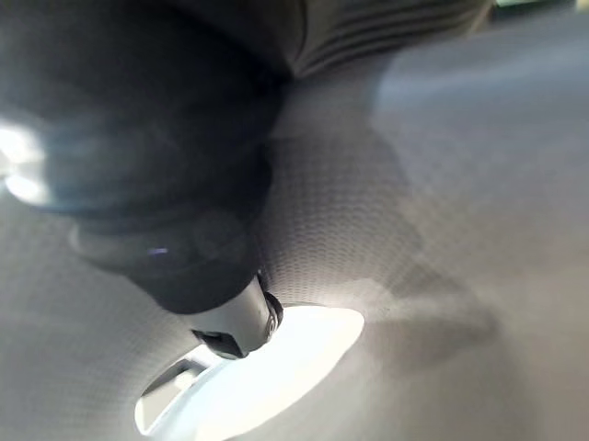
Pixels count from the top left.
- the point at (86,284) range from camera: 5.0 cm
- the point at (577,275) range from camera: 5.7 cm
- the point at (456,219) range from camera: 6.0 cm
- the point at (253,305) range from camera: 6.1 cm
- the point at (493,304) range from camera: 7.0 cm
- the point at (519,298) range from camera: 6.5 cm
